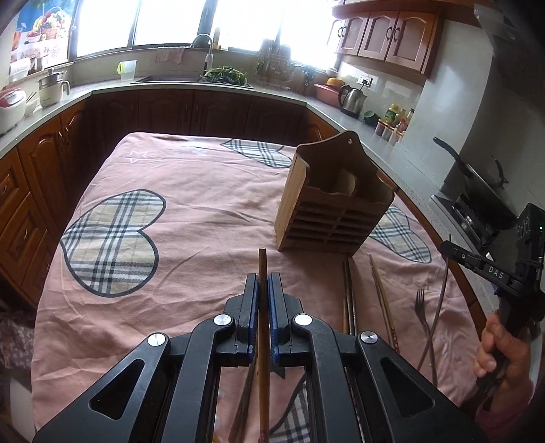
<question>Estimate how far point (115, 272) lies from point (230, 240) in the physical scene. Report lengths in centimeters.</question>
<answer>16.9</answer>
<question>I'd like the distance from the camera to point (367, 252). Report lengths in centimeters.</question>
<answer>37.4</answer>
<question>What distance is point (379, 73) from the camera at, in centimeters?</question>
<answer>121.5</answer>
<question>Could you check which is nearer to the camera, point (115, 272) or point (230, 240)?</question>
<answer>point (115, 272)</answer>
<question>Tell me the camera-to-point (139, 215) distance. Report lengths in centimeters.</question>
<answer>29.1</answer>
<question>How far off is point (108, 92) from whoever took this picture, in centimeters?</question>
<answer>83.3</answer>
